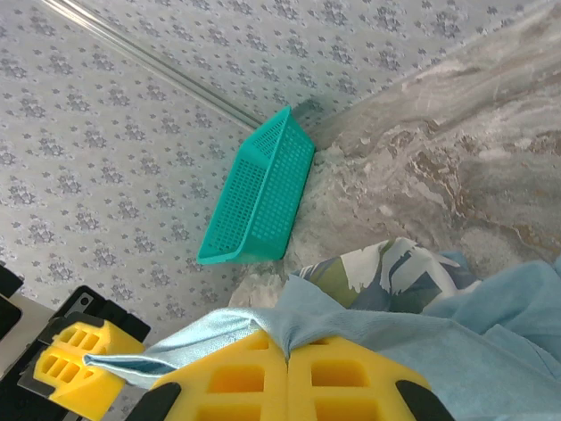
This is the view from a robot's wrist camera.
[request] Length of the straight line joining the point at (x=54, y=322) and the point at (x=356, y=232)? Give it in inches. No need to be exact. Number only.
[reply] 16
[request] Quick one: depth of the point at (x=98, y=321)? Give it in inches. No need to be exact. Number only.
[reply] 9
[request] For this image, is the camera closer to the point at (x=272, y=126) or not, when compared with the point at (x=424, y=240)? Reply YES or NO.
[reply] NO
